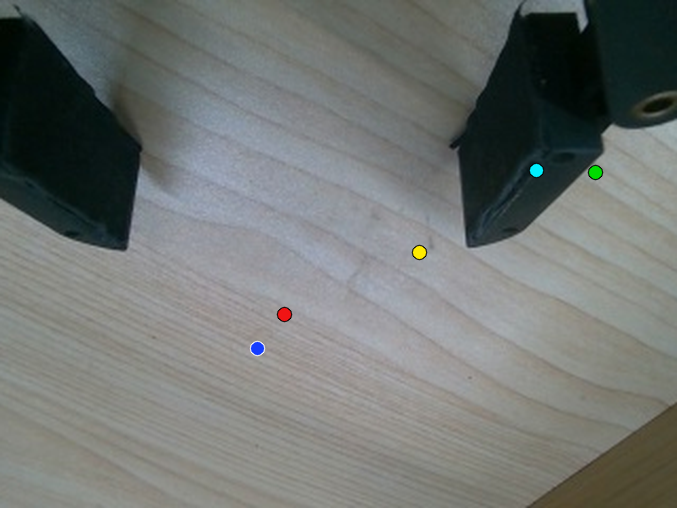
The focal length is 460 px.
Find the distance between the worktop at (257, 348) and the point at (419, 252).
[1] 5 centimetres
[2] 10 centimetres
1
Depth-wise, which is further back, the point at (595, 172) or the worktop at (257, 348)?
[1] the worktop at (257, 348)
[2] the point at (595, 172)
1
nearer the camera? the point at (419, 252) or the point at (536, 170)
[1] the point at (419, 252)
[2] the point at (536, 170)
2
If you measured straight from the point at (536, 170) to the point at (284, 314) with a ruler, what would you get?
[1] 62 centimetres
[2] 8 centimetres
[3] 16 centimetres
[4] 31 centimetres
2
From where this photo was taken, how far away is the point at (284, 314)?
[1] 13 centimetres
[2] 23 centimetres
1
